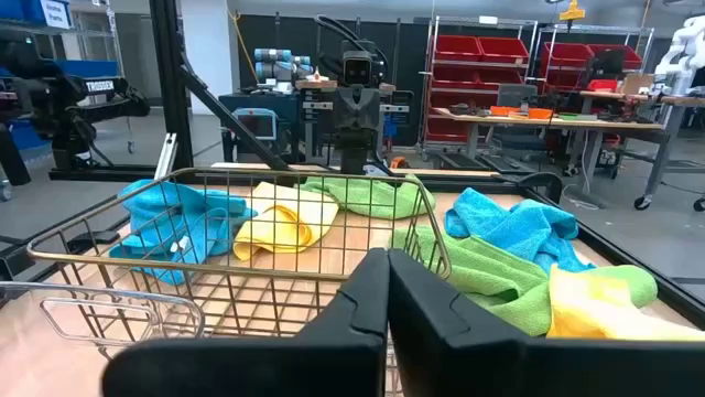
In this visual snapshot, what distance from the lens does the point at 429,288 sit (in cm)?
7.8

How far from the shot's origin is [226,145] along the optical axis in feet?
9.140

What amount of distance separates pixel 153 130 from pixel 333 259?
508.0cm

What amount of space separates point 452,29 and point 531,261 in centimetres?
442.6

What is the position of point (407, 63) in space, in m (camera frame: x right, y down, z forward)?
(0.611, -1.605, 4.195)

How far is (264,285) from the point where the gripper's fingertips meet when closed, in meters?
0.336

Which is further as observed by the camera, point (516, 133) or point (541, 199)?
point (516, 133)

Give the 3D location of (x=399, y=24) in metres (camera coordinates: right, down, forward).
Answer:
(0.506, -2.002, 4.071)

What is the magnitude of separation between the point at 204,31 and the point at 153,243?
4.545 m

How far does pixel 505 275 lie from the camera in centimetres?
40.4

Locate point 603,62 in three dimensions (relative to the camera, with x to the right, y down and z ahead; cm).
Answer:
(281.3, -156.2, 401.6)

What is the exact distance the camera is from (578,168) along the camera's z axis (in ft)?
12.543

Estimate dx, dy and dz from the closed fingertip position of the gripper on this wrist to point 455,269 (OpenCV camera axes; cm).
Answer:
(9.6, 5.5, 27.1)

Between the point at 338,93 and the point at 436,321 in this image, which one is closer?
the point at 436,321

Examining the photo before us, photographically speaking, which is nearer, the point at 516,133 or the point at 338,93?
the point at 338,93

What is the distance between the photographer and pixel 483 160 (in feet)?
8.269

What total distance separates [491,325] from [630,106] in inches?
160.22

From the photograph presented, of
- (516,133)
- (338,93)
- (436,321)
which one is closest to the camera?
(436,321)

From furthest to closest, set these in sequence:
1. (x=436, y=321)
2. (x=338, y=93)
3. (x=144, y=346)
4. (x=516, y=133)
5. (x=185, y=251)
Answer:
(x=516, y=133)
(x=338, y=93)
(x=185, y=251)
(x=436, y=321)
(x=144, y=346)

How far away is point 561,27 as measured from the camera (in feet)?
14.090

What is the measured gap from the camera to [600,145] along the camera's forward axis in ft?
11.097

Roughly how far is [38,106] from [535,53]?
4.849m

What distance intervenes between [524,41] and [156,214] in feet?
16.106

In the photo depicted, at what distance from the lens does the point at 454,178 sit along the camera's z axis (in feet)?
2.620

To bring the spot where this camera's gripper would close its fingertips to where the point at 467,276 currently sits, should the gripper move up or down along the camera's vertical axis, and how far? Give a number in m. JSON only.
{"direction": "down", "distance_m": 0.061}

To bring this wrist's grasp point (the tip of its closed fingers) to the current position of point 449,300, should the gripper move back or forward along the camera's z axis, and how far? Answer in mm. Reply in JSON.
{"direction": "back", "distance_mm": 37}

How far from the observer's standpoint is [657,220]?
2.914m
